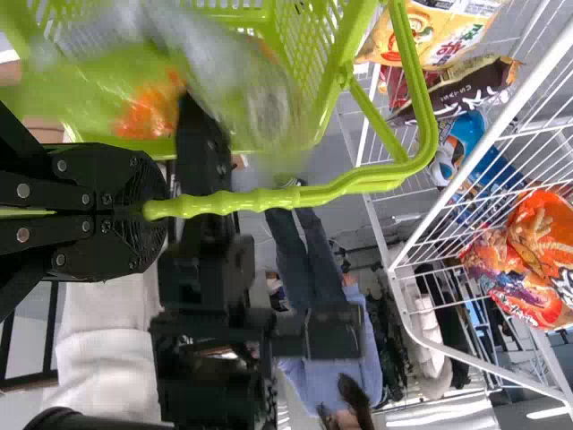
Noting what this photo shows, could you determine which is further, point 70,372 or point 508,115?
point 70,372

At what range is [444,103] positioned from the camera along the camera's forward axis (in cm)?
57.9

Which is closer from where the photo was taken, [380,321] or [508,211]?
[508,211]

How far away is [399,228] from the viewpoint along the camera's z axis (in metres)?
3.469

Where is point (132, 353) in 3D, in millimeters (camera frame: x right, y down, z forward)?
(-459, 426, 1047)

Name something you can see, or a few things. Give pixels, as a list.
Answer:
- basket [327,44]

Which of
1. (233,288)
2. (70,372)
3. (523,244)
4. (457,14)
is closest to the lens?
(233,288)

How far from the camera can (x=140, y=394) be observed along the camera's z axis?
3.258 feet

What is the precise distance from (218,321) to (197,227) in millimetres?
73

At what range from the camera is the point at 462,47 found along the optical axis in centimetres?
50.8

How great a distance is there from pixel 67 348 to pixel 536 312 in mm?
1134

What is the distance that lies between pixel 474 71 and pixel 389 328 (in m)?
3.074

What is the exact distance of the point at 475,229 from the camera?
0.664m

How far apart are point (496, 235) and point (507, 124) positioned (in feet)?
1.321

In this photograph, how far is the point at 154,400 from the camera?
1.018 m

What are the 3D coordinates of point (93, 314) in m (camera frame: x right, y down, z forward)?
(-0.571, 0.307, 1.036)

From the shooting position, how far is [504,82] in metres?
0.527

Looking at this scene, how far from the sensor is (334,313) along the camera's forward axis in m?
0.270
